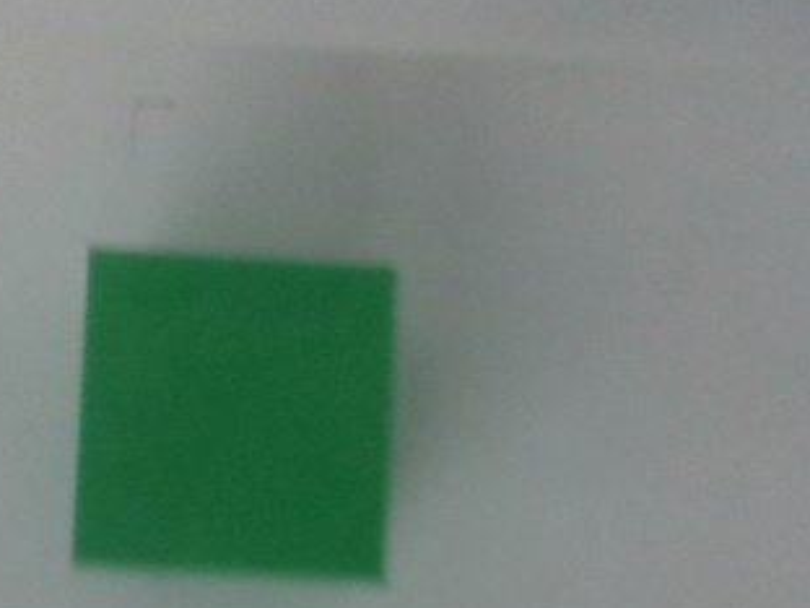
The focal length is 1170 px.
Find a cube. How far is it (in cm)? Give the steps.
Position in the image: (240, 411)
Edges: (228, 573), (245, 259)
Apparent span = sqrt((245 - 228)^2 + (573 - 259)^2) = 314 px
True span ≈ 4.9 cm
Depth = focal length * true span / apparent span = 1170 * 4.9 / 314 = 18.3 cm
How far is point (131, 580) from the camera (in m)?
0.234
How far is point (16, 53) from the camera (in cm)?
23.6
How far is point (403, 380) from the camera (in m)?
0.236
